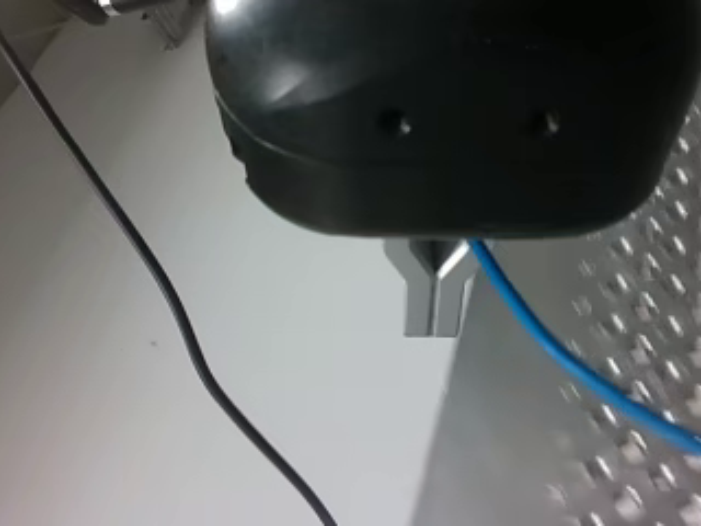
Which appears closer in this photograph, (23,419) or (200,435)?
(200,435)

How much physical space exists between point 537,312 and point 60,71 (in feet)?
8.13

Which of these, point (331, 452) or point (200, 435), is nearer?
point (331, 452)

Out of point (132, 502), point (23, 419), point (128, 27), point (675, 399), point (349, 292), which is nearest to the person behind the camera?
point (675, 399)

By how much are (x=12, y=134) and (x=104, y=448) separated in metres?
1.37

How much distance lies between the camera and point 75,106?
2.17 meters

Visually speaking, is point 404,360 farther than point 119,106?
No

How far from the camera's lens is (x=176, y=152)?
5.849ft

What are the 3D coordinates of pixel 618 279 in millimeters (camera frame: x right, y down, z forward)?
(110, 7, 268)

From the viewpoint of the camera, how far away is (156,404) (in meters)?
1.25

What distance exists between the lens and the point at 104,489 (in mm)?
1160

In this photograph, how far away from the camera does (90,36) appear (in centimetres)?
249.4

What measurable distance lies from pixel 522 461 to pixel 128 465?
1.08 m

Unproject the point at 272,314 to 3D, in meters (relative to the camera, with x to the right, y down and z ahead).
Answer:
(-0.150, 0.100, 1.291)

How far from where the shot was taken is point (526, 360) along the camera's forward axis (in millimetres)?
261

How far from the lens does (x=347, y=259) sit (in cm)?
131.1

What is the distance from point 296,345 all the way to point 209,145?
2.435 ft

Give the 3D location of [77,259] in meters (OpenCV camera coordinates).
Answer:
(-0.650, -0.007, 1.632)

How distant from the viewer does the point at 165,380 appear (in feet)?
4.18

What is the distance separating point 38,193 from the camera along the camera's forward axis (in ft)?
6.23

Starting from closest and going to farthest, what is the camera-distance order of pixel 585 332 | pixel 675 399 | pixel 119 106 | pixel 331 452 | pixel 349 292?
pixel 675 399, pixel 585 332, pixel 331 452, pixel 349 292, pixel 119 106

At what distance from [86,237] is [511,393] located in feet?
5.23

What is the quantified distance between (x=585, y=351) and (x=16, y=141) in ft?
7.37
